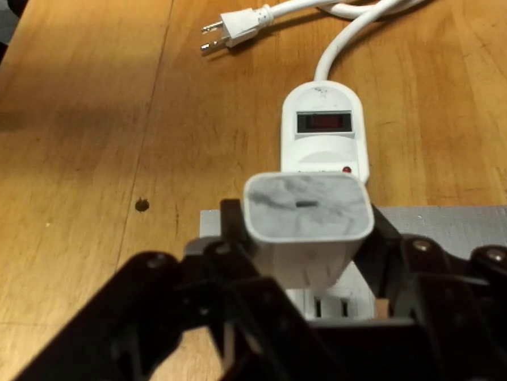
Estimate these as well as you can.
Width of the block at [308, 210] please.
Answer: 4.2 centimetres
